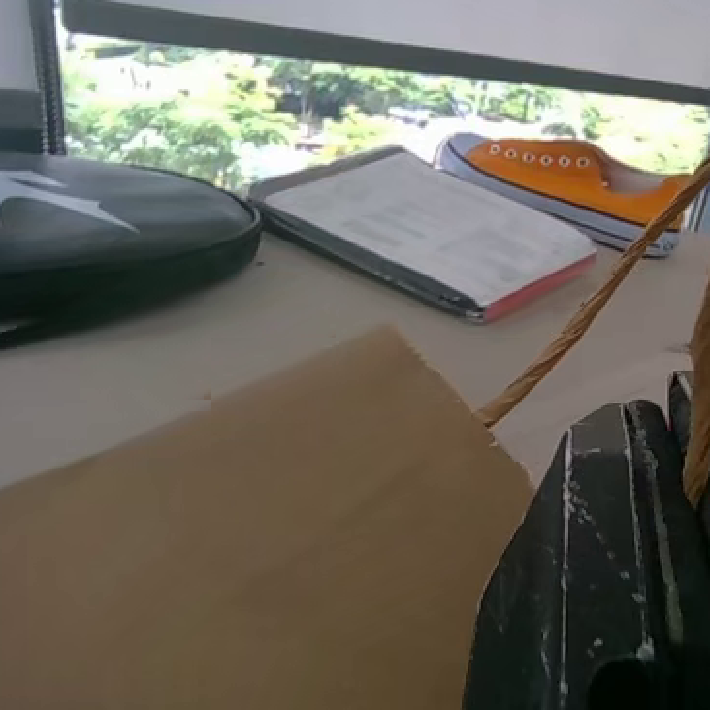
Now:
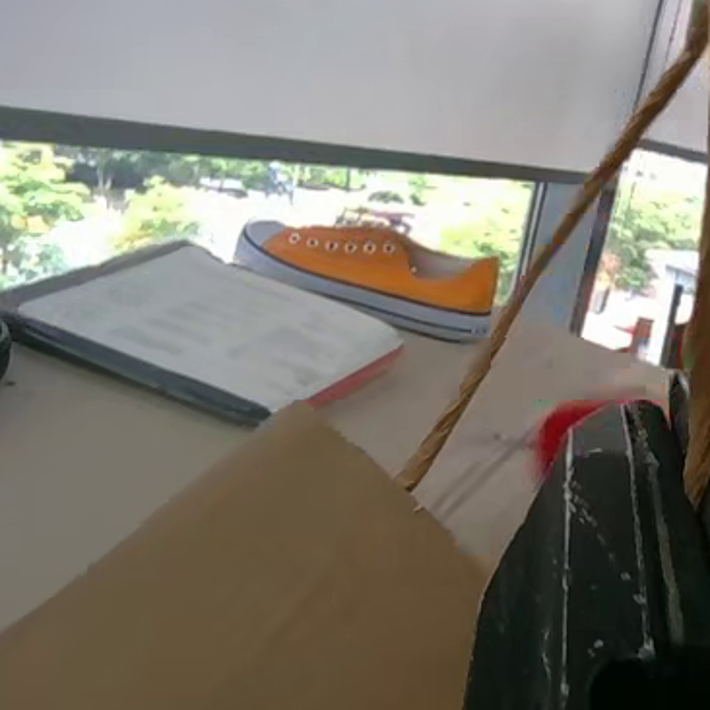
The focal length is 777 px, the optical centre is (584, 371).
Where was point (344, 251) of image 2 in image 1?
[540, 163]
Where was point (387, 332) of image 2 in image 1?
[581, 240]
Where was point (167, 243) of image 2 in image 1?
[385, 148]
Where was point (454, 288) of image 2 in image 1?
[645, 203]
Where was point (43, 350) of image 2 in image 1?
[285, 237]
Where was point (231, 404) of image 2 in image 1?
[444, 294]
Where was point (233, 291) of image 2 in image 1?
[442, 194]
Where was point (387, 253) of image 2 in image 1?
[580, 166]
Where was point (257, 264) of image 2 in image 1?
[461, 172]
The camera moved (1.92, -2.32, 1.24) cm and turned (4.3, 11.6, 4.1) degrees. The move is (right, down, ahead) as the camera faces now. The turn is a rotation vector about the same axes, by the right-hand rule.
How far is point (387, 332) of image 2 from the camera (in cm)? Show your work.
Same point in image 1: (581, 240)
Lens distortion: small
Corrected for the turn = (581, 240) rotated by (-4.3, -11.6, -4.1) degrees = (415, 303)
Parallax in y = 303 - 332 = -29 px
Pixels from centre = 303 - 371 = -68 px
Depth = (focal length * move down - pixels from centre * move ahead) / parallax = (777 * (-2.32) - (-68) * 1.24) / (-29) = (-1802.64 - (-84.32)) / (-29) = -1718.32 / (-29) = 59.3 cm
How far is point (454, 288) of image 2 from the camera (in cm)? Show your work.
Same point in image 1: (645, 203)
Lens distortion: small
Corrected for the turn = (645, 203) rotated by (-4.3, -11.6, -4.1) degrees = (477, 264)
Parallax in y = 264 - 288 = -24 px
Pixels from centre = 264 - 371 = -107 px
Depth = (focal length * move down - pixels from centre * move ahead) / parallax = (777 * (-2.32) - (-107) * 1.24) / (-24) = (-1802.64 - (-132.68)) / (-24) = -1669.96 / (-24) = 69.6 cm
